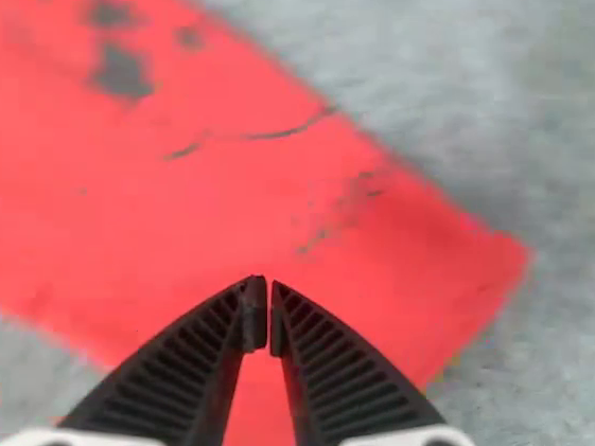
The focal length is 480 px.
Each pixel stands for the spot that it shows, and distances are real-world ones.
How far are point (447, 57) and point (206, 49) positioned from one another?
3.55 inches

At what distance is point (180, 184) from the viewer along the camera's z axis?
188 millimetres

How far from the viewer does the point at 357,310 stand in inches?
8.36

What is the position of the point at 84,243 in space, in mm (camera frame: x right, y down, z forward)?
(-85, 8, 192)

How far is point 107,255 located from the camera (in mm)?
195

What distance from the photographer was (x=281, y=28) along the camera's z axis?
17.2 centimetres

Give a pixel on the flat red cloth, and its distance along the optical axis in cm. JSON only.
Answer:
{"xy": [163, 171], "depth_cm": 18.5}

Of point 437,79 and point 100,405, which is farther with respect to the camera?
point 437,79

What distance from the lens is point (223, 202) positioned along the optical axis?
19.1cm

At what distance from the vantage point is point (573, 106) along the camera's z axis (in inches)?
7.51

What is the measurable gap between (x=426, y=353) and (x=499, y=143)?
0.326ft

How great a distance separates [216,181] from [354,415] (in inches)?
4.84

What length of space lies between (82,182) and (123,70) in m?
0.046

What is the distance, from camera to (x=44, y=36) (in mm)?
166

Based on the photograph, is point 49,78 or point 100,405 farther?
point 49,78

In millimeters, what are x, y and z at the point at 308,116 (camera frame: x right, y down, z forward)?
(4, -41, 183)

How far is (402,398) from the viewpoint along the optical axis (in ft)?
0.287

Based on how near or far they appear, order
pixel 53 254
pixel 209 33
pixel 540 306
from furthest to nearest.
pixel 540 306 → pixel 53 254 → pixel 209 33
